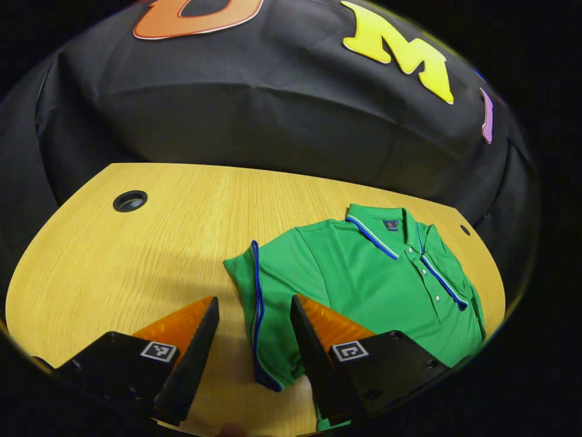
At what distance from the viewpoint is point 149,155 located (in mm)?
278

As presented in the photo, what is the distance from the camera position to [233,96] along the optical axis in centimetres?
24.7

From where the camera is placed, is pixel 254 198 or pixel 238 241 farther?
pixel 254 198

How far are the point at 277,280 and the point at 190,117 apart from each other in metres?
0.313

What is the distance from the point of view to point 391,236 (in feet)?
0.860

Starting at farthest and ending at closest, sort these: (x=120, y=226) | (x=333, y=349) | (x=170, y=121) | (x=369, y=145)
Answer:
1. (x=369, y=145)
2. (x=170, y=121)
3. (x=120, y=226)
4. (x=333, y=349)

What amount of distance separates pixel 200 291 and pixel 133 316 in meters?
0.065

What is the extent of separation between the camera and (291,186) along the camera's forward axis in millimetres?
320

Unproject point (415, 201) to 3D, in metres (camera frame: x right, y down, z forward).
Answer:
(0.337, -0.053, 0.439)

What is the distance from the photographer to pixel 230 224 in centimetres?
21.2

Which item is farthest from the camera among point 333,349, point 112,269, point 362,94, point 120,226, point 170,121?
point 362,94

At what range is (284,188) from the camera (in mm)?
309

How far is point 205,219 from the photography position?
0.680 feet

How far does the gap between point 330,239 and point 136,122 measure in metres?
0.388

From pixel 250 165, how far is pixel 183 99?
0.619 feet

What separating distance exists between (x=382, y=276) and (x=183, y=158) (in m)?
0.384

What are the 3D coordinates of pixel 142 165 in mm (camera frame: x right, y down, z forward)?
(-276, -119, 274)

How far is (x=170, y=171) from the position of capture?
0.911 feet

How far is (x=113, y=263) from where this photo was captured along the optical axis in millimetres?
121

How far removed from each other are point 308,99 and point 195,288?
1.139ft

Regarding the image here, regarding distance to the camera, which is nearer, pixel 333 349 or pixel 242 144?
pixel 333 349

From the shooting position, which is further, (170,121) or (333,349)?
(170,121)

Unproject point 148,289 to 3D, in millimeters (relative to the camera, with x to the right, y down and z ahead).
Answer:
(-115, 68, 118)
